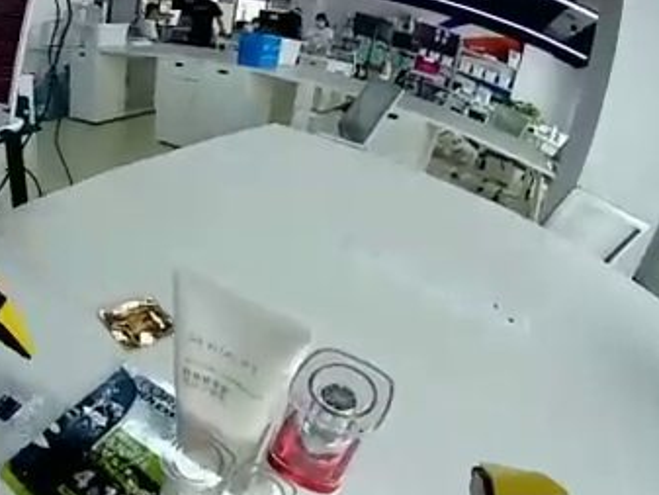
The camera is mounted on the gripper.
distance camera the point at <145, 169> Depth: 0.701 m.
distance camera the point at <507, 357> Depth: 0.478 m.
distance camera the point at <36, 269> Depth: 0.389 m.
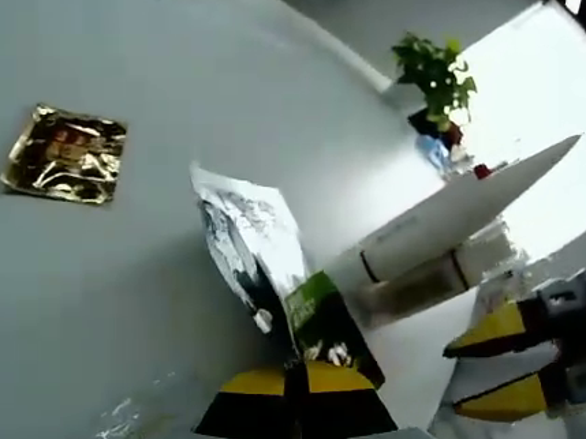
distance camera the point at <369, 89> Depth: 0.805 m.
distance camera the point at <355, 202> Depth: 0.290 m.
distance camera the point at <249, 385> Depth: 0.082 m.
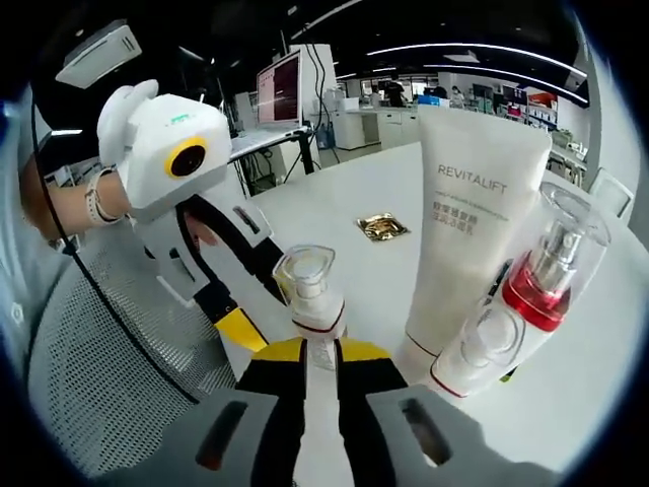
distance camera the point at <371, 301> Depth: 0.220 m.
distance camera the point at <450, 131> Depth: 0.067 m.
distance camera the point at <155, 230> Depth: 0.109 m.
